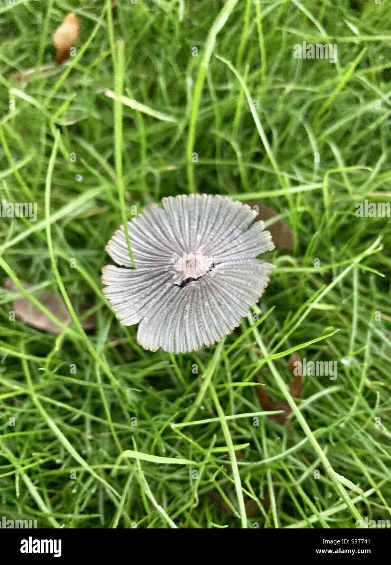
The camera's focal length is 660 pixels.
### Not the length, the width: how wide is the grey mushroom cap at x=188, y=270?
Just about 1.2in.

